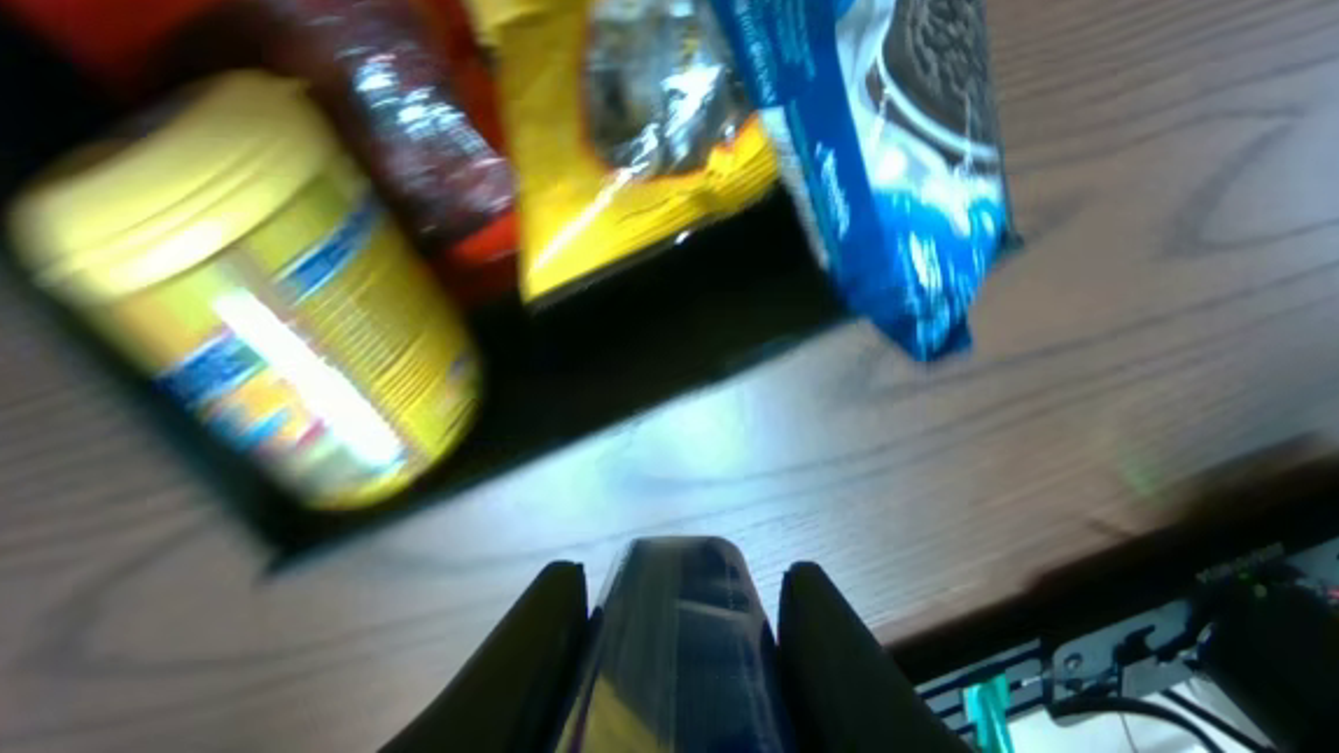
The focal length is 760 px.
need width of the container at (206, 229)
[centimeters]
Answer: 5.7 centimeters
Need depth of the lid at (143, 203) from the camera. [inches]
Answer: 5.2 inches
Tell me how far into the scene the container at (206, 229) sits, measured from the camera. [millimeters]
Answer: 136 millimeters
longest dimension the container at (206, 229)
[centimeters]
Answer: 9.1 centimeters
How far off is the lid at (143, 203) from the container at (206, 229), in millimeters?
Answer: 11 millimeters
